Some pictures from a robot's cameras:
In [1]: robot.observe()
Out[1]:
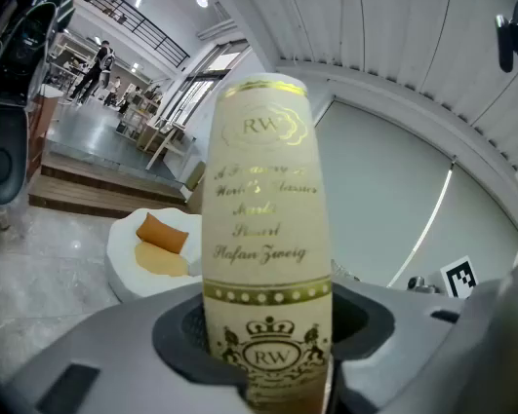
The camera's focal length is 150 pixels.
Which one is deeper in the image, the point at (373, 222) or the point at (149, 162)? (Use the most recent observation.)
the point at (149, 162)
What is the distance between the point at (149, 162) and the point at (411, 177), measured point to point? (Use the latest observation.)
3.24 m
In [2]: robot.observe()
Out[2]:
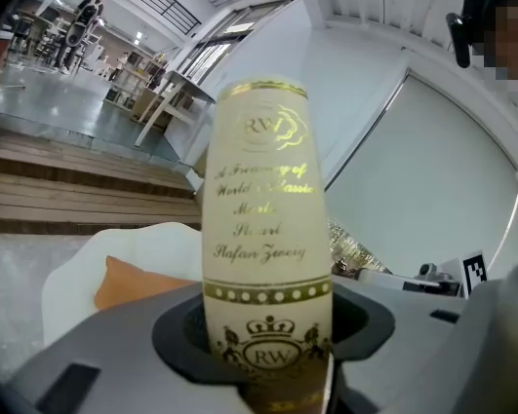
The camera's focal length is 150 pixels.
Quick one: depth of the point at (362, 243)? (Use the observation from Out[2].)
1.01 m
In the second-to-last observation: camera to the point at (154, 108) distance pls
2.43 m
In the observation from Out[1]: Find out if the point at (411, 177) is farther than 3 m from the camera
no
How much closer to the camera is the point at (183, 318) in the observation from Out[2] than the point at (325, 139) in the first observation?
1.57 m
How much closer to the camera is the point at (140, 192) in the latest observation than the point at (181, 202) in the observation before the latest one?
1.07 m
